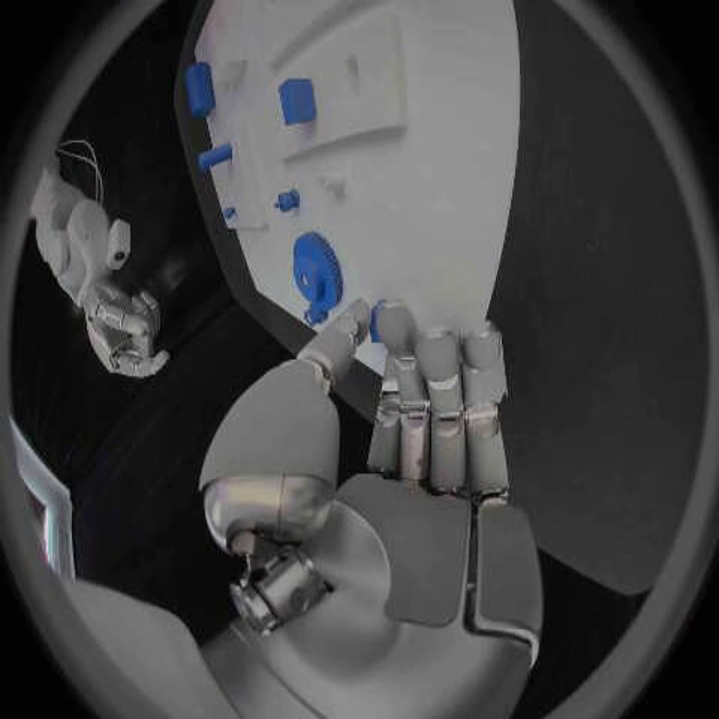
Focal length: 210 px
As the crow flies, the surface at x=517, y=210 to the gear near x=316, y=271 is 13.0 centimetres.
From the viewpoint of this photo, the gear near x=316, y=271 is 14.6 centimetres away.
The surface at x=429, y=161 has a depth from the camera of 7.1 centimetres.
